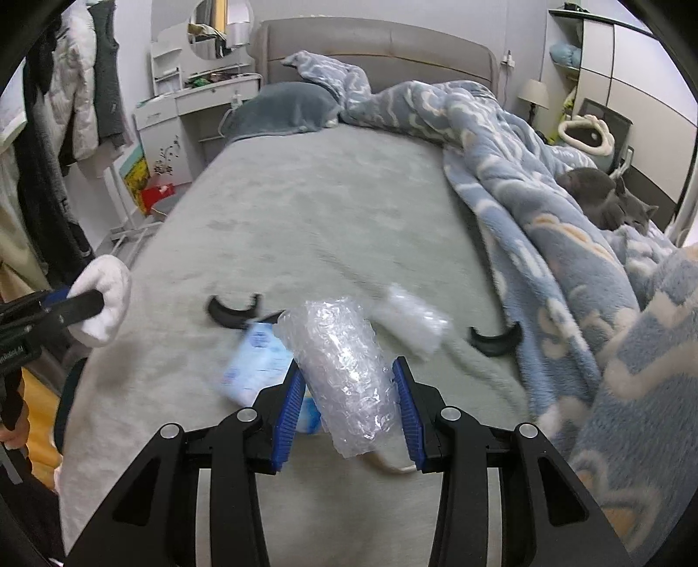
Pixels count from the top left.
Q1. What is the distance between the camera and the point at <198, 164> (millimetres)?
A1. 1415

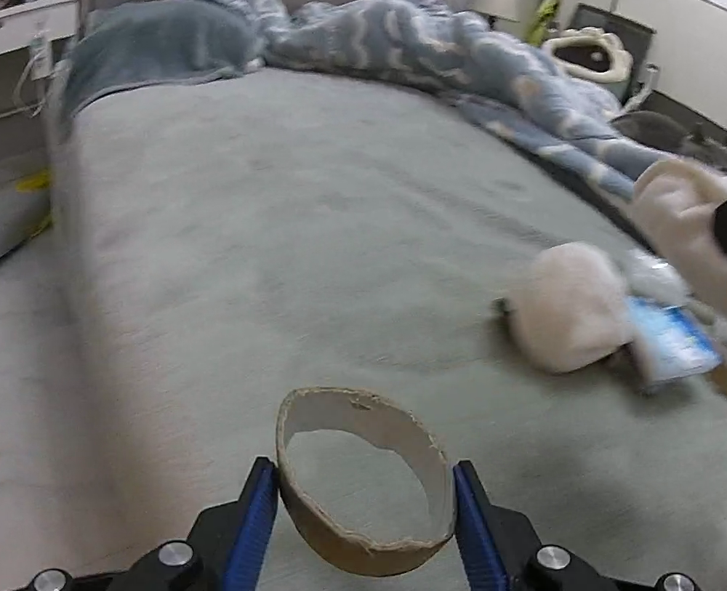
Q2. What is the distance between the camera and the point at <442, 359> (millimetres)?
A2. 222

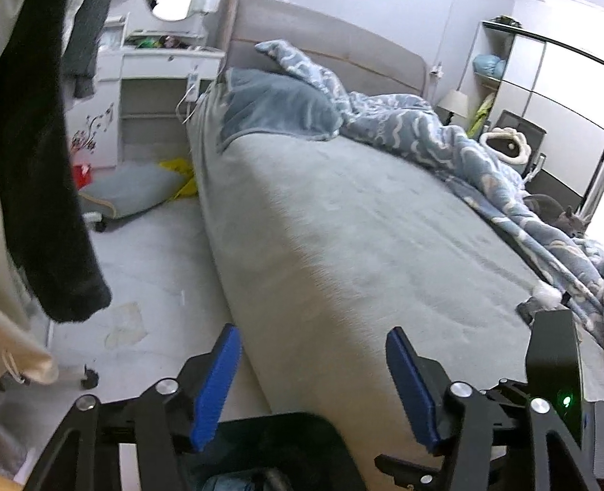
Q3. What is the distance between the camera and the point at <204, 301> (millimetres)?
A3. 811

